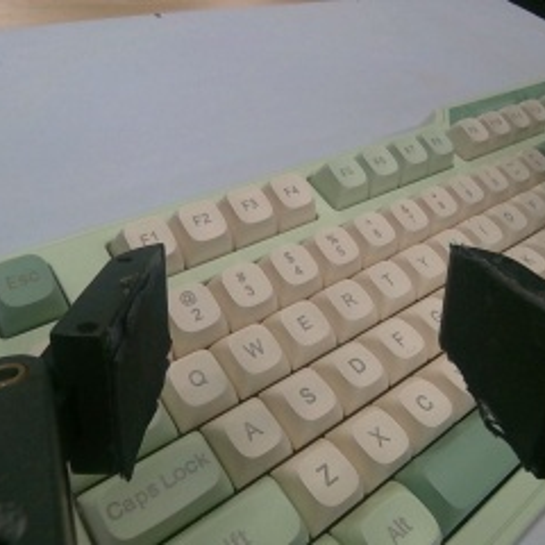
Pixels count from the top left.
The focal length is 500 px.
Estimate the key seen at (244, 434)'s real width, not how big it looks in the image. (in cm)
1.8 cm.
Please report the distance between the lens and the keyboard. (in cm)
12.8 cm.
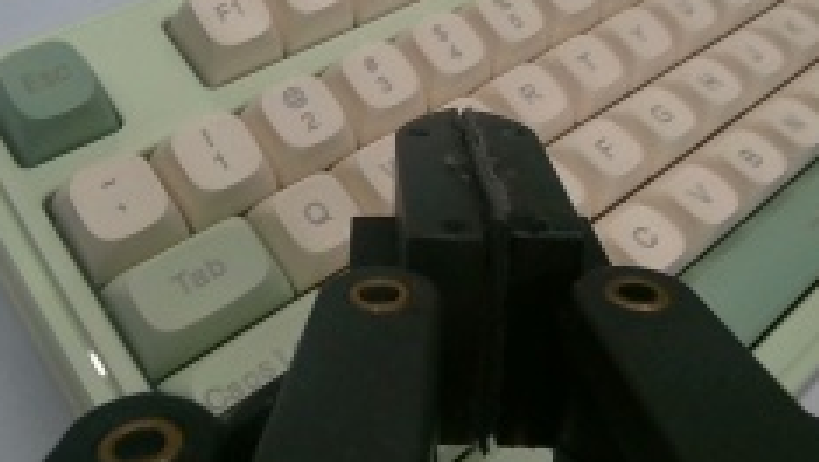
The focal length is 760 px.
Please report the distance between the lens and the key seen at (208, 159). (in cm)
13.5 cm.
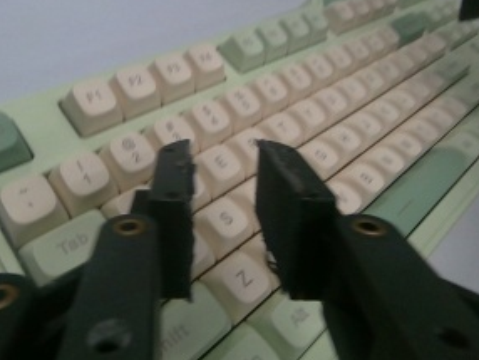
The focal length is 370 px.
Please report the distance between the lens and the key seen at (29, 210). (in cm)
10.8 cm.
